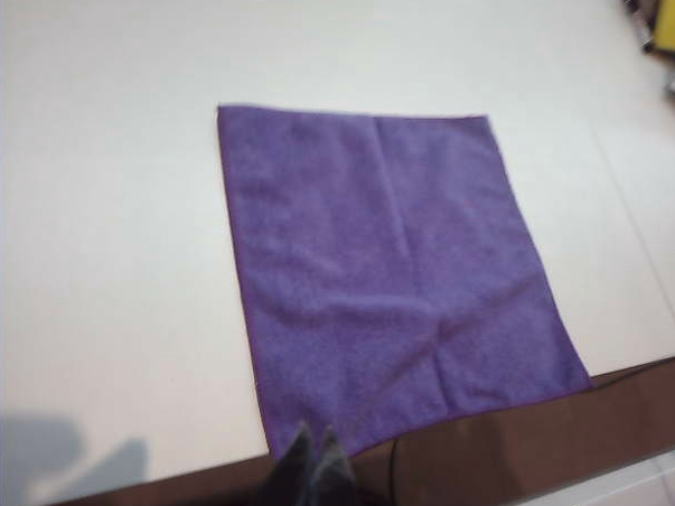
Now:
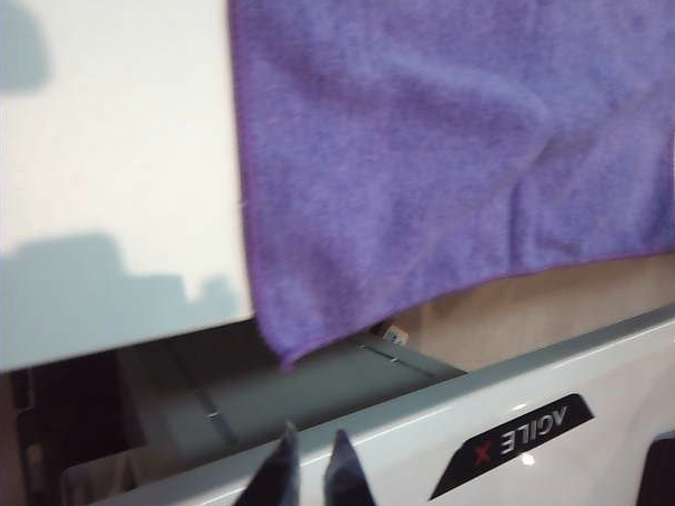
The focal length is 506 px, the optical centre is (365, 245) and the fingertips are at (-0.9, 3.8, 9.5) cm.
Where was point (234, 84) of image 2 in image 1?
[246, 325]
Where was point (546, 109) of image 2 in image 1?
[431, 306]
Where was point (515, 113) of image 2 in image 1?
[409, 312]
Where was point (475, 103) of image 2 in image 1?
[382, 310]
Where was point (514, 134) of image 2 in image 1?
[412, 323]
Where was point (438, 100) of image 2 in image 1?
[360, 312]
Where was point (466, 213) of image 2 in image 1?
[400, 375]
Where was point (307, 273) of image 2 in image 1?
[298, 420]
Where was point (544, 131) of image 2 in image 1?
[431, 318]
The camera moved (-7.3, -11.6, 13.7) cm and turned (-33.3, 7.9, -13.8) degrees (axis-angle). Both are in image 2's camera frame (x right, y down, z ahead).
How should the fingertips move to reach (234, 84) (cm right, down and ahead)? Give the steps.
Same point in image 1: (246, 325)
Lens distortion: small
With the camera's turn undone = (246, 325) rotated by (33.3, -7.9, 13.8) degrees = (172, -32)
Shift in y = -32 - 84 = -116 px
Pixels from centre = -32 - 245 = -277 px
Depth = (focal length * move down - pixels from centre * move ahead) / shift = (506 * (-11.6) - (-277) * 13.7) / (-116) = (-5869.6 - (-3794.9)) / (-116) = -2074.7 / (-116) = 17.9 cm
Right of the camera = (x - centre x) * depth / focal length = (234 - 365) * 17.9 / 506 = -4.6 cm
Down from the camera = (y - centre y) * depth / focal length = (84 - 245) * 17.9 / 506 = -5.7 cm
From the fingertips = (right, down, depth) - fingertips = (-4.6, -5.7, 17.9) - (-0.9, 3.8, 9.5) = (-3.7, -9.5, 8.4) cm
Is that point where the fingertips would close? no
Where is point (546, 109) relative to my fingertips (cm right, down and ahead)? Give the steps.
Same point in image 1: (431, 306)
Lens distortion: small
With the camera's turn undone = (431, 306) rotated by (33.3, -7.9, 13.8) degrees = (383, 4)
Shift in x = 383 - 546 = -163 px
Pixels from centre = 383 - 365 = 18 px
Depth = (focal length * move right - pixels from centre * move ahead) / shift = (506 * (-7.3) - 18 * 13.7) / (-163) = (-3693.8 - 246.6) / (-163) = -3940.4 / (-163) = 24.2 cm
Right of the camera = (x - centre x) * depth / focal length = (546 - 365) * 24.2 / 506 = 8.7 cm
Down from the camera = (y - centre y) * depth / focal length = (109 - 245) * 24.2 / 506 = -6.5 cm
From the fingertips = (right, down, depth) - fingertips = (8.7, -6.5, 24.2) - (-0.9, 3.8, 9.5) = (9.6, -10.3, 14.7) cm
Is that point where the fingertips would close? no
